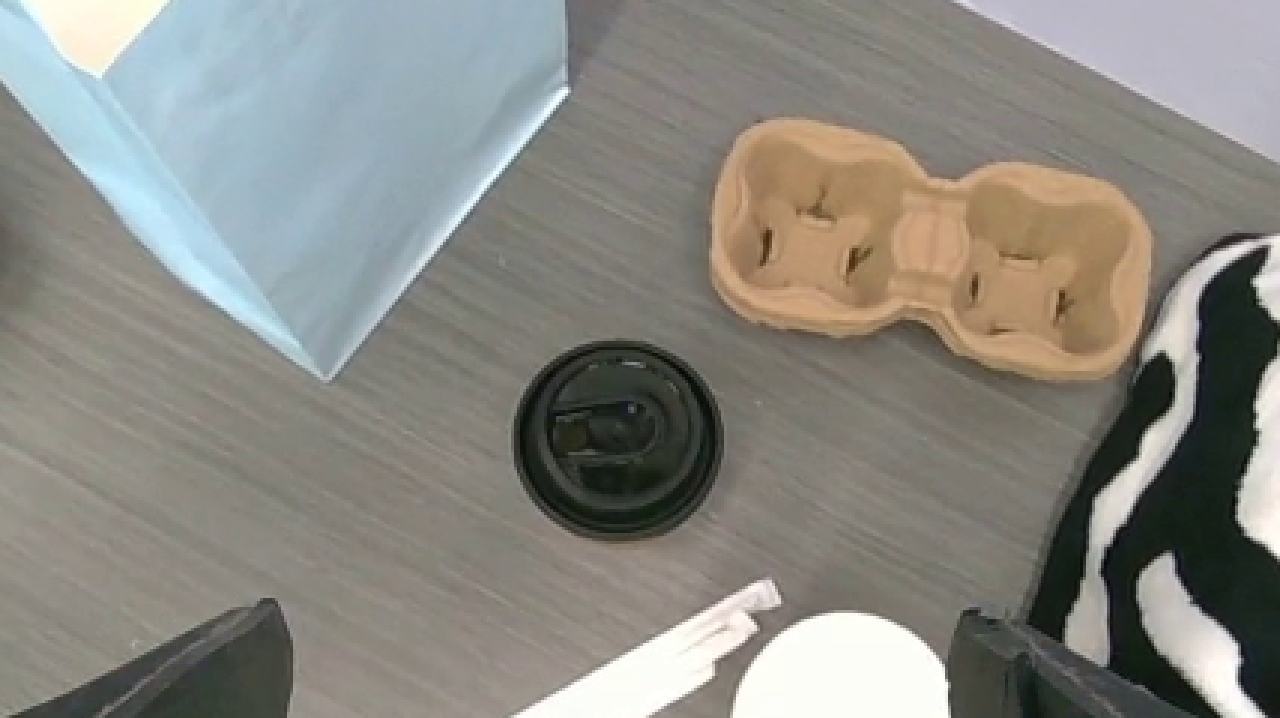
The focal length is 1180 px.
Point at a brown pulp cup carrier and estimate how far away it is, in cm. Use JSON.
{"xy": [1015, 258], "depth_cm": 61.0}
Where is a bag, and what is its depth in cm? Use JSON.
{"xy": [270, 4], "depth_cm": 38.5}
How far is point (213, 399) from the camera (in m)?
0.597
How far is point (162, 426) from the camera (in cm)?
59.3
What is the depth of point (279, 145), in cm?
43.8
